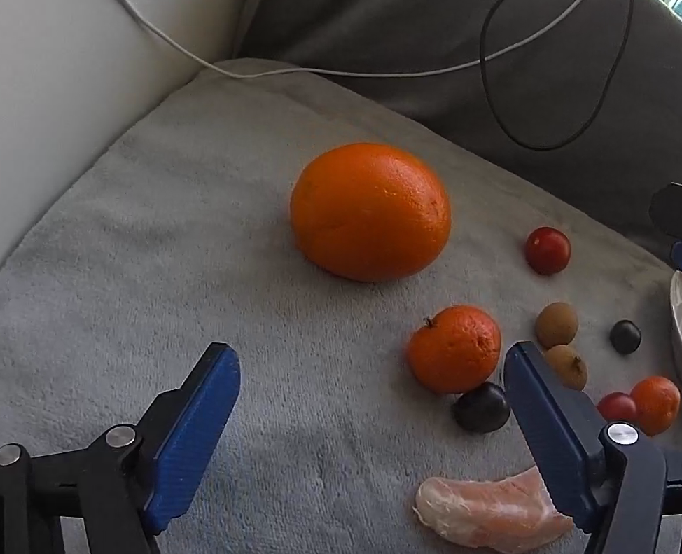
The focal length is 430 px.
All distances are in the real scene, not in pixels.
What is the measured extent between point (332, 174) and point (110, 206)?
0.11m

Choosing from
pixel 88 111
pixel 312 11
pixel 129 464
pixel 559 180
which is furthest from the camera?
pixel 559 180

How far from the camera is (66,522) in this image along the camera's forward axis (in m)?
0.10

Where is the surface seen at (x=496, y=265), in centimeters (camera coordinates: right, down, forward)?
(9.4, -0.6, 24.9)

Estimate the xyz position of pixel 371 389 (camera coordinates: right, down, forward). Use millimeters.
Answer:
(12, 47, 174)

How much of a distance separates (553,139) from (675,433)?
0.25 m

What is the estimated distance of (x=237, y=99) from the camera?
0.26 meters

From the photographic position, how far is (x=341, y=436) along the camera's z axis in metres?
0.16

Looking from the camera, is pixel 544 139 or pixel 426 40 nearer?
pixel 426 40

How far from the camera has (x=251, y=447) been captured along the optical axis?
14.3 cm

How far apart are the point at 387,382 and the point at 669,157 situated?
1.085 ft

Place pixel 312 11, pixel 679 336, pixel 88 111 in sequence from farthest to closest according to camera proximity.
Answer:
pixel 312 11 > pixel 679 336 > pixel 88 111

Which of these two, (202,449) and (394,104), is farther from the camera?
(394,104)

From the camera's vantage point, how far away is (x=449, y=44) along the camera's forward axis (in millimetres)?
282

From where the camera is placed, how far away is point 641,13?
215 millimetres

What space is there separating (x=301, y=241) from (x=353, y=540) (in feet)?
0.42

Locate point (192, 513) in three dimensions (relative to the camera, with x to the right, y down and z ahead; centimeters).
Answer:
(-5.0, 7.9, 12.1)

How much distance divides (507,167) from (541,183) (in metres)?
0.04

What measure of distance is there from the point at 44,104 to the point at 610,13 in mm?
355

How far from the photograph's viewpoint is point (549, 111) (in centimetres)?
29.9

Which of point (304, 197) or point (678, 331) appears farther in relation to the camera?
point (678, 331)

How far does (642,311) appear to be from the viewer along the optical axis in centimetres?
27.5

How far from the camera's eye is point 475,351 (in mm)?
165
